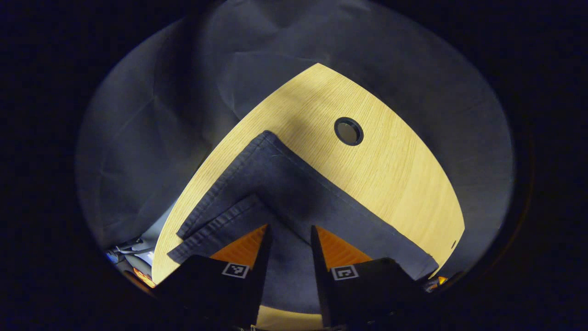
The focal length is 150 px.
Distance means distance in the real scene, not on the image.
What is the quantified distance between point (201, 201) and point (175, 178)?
71.3 centimetres

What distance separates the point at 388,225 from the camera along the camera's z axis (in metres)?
0.220

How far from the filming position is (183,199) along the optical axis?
170mm

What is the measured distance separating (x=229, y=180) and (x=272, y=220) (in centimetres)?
8.5

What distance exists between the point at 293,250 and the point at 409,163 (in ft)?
1.002

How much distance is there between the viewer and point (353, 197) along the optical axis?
0.717 feet

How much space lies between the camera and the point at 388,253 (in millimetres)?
208

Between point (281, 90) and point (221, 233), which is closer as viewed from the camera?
point (221, 233)

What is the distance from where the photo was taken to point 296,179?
0.206 meters

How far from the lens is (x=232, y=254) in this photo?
0.266ft

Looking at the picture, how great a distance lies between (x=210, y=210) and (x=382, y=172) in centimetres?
29.4

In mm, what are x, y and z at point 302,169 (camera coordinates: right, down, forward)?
(12, 1, 210)

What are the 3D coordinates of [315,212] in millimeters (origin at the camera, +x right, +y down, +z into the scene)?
(31, 71, 202)

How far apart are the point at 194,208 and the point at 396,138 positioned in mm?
404

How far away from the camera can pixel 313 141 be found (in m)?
0.223

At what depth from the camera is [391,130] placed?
0.856 ft

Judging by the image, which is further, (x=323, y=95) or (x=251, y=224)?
(x=323, y=95)

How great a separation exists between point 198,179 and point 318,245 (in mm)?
185

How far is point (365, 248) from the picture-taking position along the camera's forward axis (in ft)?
0.674

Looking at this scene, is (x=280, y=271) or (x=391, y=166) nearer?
(x=280, y=271)

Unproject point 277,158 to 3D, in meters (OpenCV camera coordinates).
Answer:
(-0.024, -0.017, 0.207)
